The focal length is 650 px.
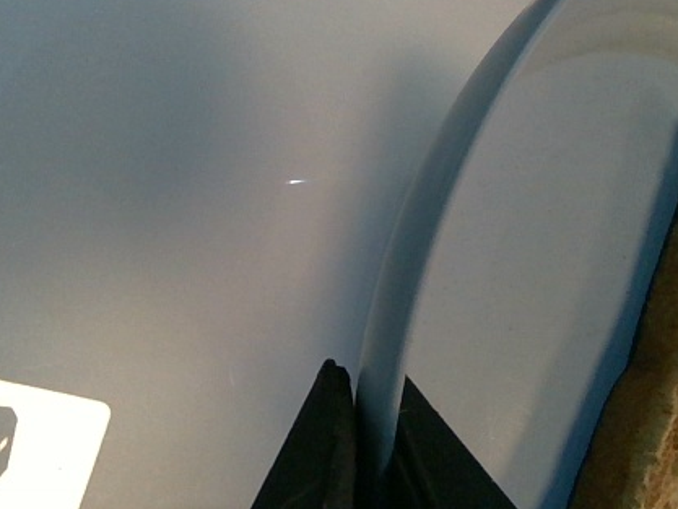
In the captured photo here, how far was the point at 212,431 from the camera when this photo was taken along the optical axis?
381 mm

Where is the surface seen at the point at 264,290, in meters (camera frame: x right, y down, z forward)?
(-0.047, 0.022, 0.406)

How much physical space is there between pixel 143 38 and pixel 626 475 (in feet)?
1.08

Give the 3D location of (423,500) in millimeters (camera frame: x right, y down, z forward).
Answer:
(9, 27, 72)

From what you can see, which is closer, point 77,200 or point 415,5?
point 77,200

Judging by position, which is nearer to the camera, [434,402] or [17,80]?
[434,402]

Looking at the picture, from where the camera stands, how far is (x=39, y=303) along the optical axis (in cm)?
32.2

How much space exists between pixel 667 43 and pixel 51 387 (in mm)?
305

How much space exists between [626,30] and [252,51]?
0.30 meters

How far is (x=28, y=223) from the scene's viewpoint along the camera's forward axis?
0.32 m

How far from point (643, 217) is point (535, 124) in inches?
1.74

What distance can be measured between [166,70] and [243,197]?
8.7 cm

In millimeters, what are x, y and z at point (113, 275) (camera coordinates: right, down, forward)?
(-123, 11, 346)

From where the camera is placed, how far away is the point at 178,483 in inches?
14.41

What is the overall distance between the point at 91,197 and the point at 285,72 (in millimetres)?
155

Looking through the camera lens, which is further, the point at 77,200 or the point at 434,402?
the point at 77,200

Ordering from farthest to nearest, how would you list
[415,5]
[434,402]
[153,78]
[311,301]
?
[415,5]
[311,301]
[153,78]
[434,402]

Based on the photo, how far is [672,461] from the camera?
0.13 m

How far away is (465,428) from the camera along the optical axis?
0.12 m

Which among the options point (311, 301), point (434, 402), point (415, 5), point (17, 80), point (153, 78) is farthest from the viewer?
point (415, 5)

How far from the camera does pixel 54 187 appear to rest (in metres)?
0.33

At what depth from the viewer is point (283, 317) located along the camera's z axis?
41.5 cm

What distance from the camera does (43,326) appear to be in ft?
1.06
